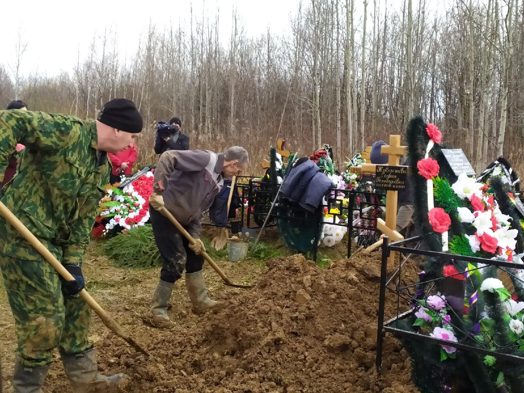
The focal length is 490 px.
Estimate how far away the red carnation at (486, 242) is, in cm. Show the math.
Edge pixels: (475, 235), (497, 247)
True size ~ 14.2 cm
Size in pixels = sqrt((497 - 475)**2 + (247 - 235)**2) = 25 px
Depth = focal length * true size / size in pixels = 490 * 14.2 / 25 = 278.3 cm
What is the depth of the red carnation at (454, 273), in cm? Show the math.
Edge pixels: (442, 271), (465, 276)
True size ~ 13.4 cm
Size in pixels = sqrt((465 - 442)**2 + (276 - 271)**2) = 24 px
Depth = focal length * true size / size in pixels = 490 * 13.4 / 24 = 273.6 cm
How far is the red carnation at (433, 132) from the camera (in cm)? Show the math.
Edge pixels: (427, 123), (440, 143)
True size ~ 16.4 cm
Size in pixels = sqrt((440 - 427)**2 + (143 - 123)**2) = 24 px
Depth = focal length * true size / size in pixels = 490 * 16.4 / 24 = 334.8 cm
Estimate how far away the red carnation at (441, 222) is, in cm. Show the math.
Edge pixels: (440, 207), (440, 233)
True size ~ 15.4 cm
Size in pixels = 233 - 207 = 26 px
Depth = focal length * true size / size in pixels = 490 * 15.4 / 26 = 290.2 cm
